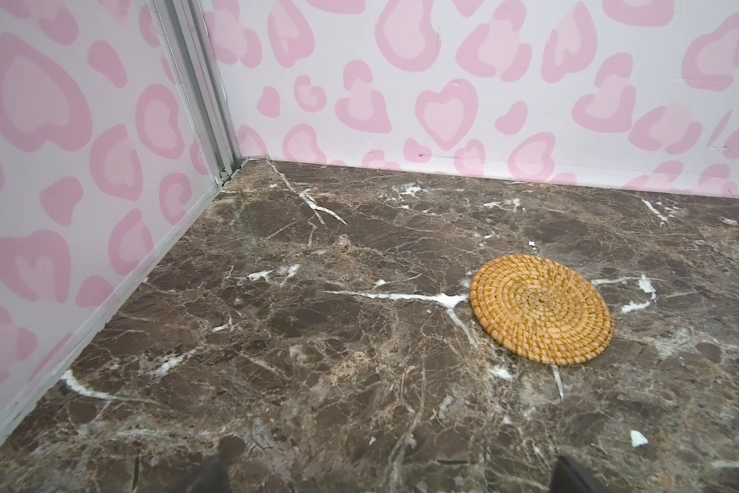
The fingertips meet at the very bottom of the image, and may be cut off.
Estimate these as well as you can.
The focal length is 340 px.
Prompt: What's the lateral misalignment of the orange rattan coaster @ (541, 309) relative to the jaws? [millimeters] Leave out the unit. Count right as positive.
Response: +122

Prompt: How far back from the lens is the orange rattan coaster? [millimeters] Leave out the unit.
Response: 260

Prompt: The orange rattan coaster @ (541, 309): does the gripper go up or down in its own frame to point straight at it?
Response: down

